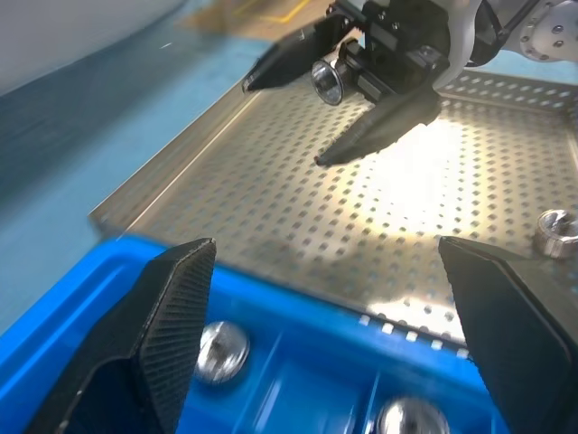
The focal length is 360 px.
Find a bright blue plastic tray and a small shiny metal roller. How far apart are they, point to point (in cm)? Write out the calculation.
Bright blue plastic tray: at (321, 372), depth ≈ 20.6 cm
Small shiny metal roller: at (223, 353), depth ≈ 20.4 cm
Gap in the image plane ≈ 5.8 cm
Depth gap = 20.6 - 20.4 = 0.2 cm
Distance = √(gap in the image plane² + depth gap²) = √(5.8² + 0.2²) = 5.8 cm
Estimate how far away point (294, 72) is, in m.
0.207
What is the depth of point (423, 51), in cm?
18.4
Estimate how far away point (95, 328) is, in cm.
6.4
